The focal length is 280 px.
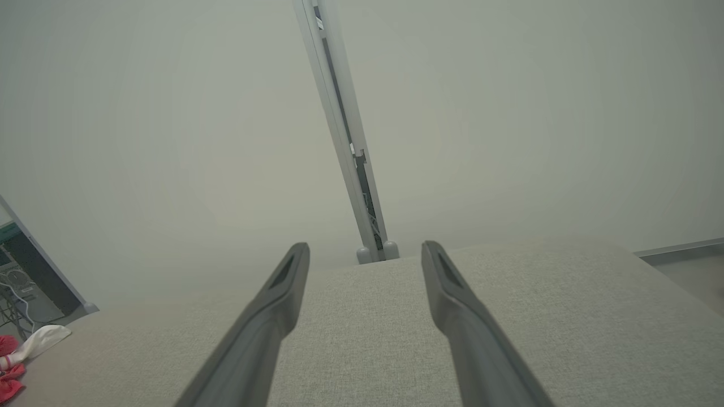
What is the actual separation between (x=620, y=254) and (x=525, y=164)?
13.07 inches

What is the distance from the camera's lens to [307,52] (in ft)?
1.891

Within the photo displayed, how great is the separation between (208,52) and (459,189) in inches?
25.16

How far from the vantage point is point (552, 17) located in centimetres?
51.7

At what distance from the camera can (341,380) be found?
27.8 centimetres

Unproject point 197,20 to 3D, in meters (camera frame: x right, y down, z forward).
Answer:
(-0.334, -0.424, 0.555)

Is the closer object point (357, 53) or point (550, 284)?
point (550, 284)

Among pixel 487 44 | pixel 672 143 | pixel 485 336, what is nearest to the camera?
pixel 485 336

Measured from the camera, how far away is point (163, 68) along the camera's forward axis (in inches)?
23.49

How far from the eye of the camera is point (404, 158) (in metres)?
0.668

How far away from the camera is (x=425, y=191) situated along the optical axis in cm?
70.3

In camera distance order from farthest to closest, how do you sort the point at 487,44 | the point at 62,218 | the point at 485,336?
the point at 62,218 > the point at 487,44 > the point at 485,336

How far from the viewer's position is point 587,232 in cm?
71.2

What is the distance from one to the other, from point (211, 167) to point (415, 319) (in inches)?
24.62

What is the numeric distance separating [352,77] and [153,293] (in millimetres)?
888

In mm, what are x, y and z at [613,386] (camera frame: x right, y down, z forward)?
(207, 131, 219)

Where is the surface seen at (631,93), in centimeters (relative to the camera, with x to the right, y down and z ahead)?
(57.1, -28.2, 56.2)

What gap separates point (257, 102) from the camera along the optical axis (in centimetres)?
62.4

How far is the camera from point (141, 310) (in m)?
0.528

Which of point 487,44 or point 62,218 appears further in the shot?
point 62,218

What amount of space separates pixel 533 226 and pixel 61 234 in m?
1.342

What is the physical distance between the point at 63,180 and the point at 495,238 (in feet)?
3.831

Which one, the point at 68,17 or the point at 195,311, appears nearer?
the point at 195,311
